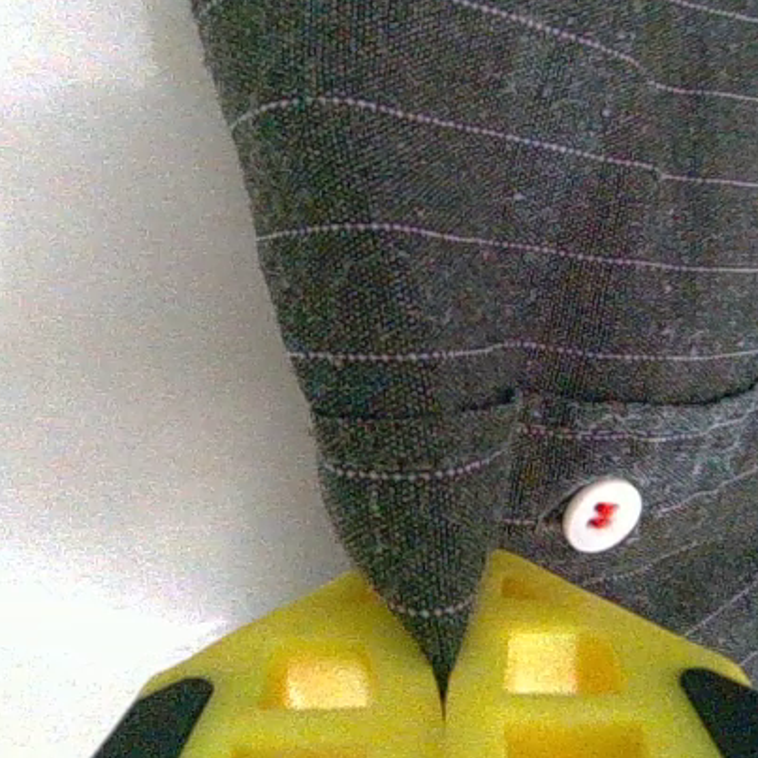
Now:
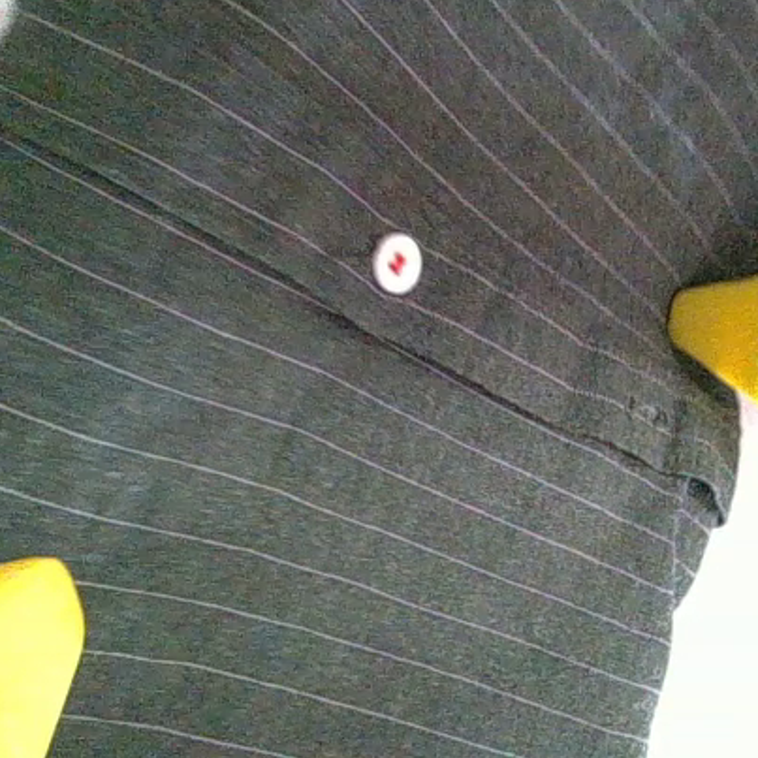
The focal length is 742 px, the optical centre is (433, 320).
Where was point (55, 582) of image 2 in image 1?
on the gripper
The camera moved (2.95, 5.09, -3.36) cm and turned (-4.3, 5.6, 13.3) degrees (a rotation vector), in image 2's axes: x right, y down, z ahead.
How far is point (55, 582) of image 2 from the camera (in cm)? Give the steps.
In image 1: it moves with the camera, so can't triangulate
Depth ~ 9.1 cm
